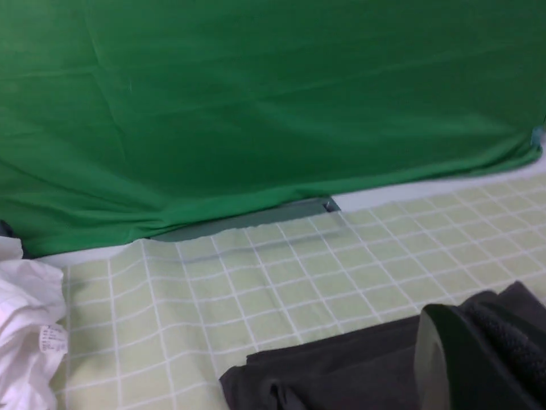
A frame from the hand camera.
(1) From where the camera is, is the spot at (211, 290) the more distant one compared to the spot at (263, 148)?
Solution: no
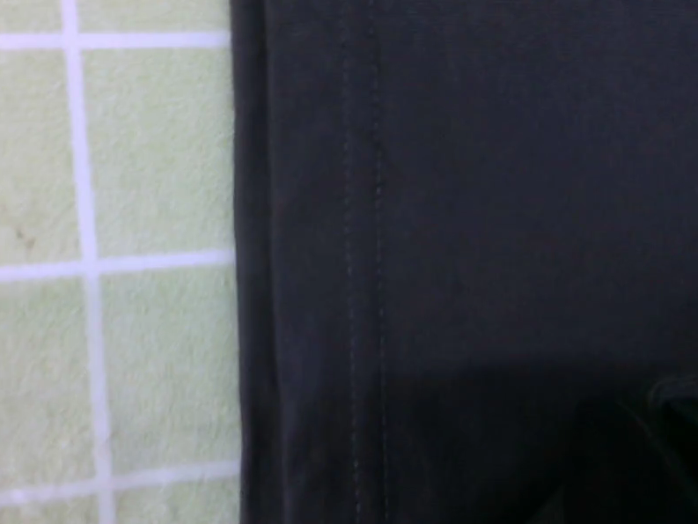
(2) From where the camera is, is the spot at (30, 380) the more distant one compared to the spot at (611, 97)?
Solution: no
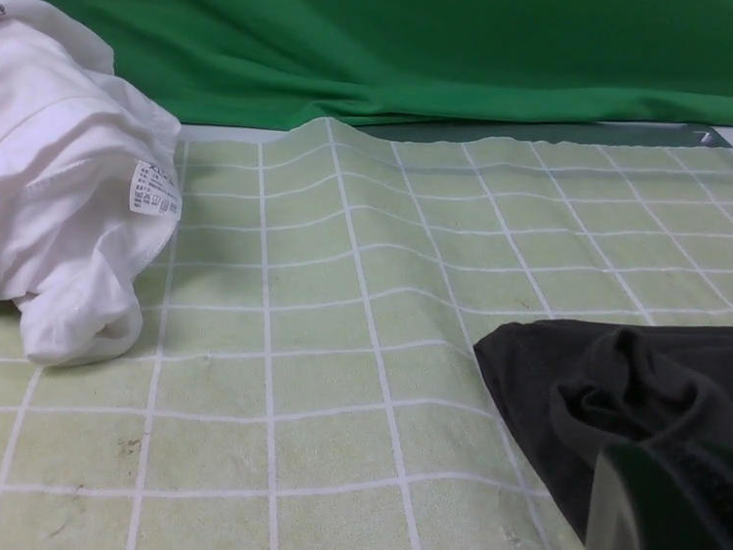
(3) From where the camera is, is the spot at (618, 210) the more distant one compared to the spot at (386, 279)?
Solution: yes
